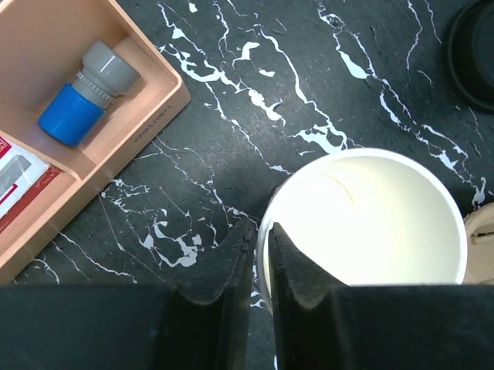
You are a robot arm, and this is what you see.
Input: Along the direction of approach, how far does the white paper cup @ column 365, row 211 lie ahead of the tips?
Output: Around 1.1in.
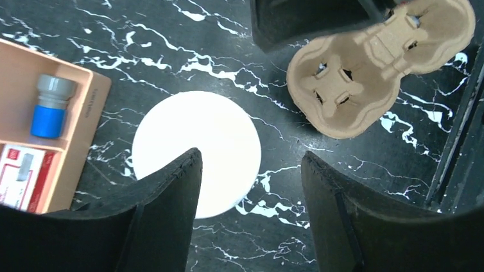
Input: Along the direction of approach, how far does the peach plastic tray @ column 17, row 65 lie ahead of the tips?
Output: Around 4.7in.
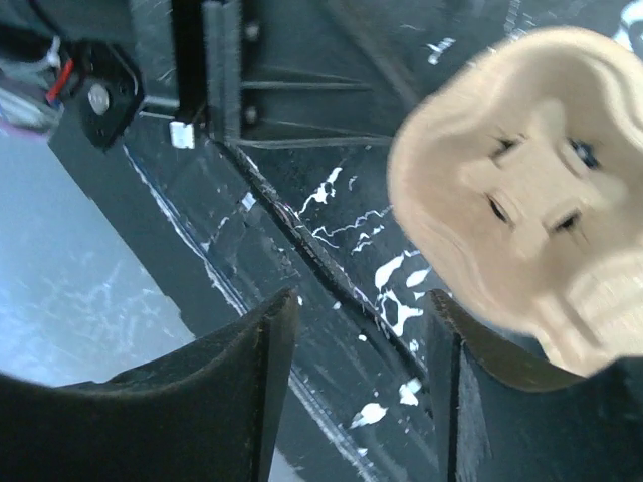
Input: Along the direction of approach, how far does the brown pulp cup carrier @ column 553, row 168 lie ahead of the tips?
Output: Around 2.8in.
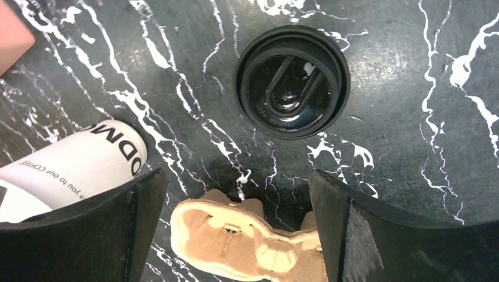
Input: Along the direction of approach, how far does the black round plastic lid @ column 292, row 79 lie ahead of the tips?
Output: Around 2.8in.
